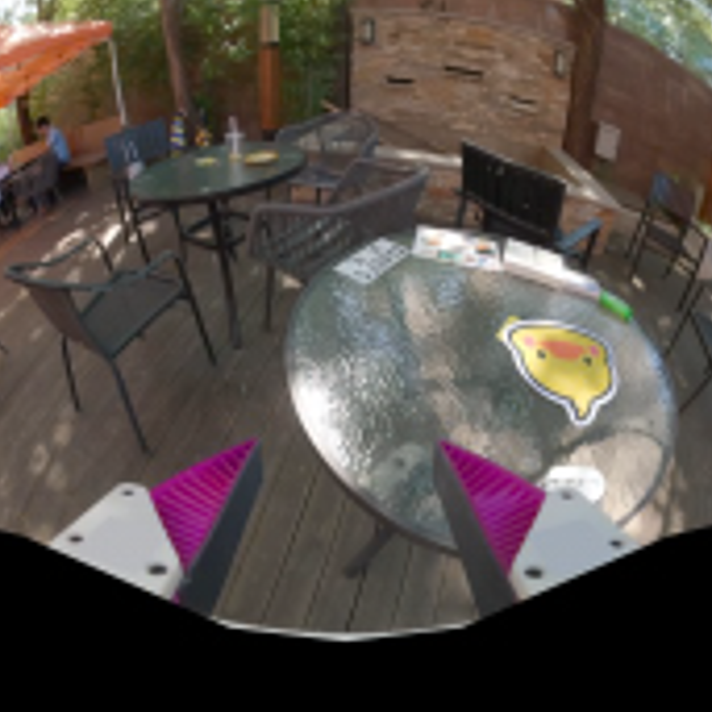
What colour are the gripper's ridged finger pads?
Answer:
Magenta pink
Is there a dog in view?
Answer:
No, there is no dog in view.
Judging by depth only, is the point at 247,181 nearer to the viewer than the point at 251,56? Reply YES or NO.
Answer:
YES.
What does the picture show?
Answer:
A gripper is in front of a round glass table on an outdoor wooden deck, with chairs, another table and a stone wall in the background.
